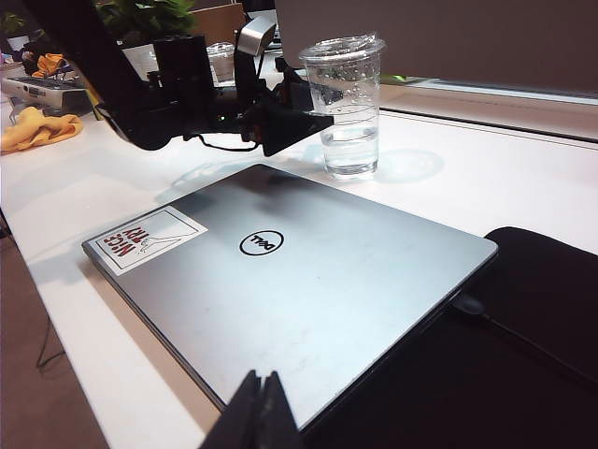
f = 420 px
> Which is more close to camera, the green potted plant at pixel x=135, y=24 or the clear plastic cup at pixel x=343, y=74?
The clear plastic cup.
